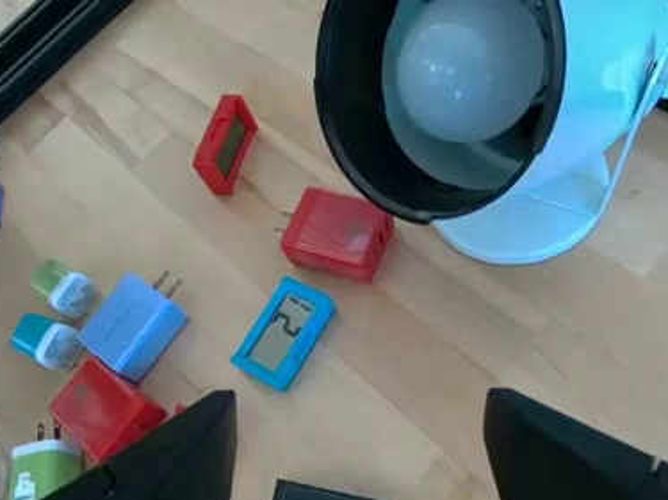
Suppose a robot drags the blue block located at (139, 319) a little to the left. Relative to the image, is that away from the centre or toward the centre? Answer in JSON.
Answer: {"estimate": "away from the centre"}
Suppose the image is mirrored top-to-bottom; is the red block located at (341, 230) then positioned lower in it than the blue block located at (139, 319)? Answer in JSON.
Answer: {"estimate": "yes"}
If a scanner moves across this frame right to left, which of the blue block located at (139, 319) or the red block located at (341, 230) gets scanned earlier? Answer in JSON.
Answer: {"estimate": "the red block"}
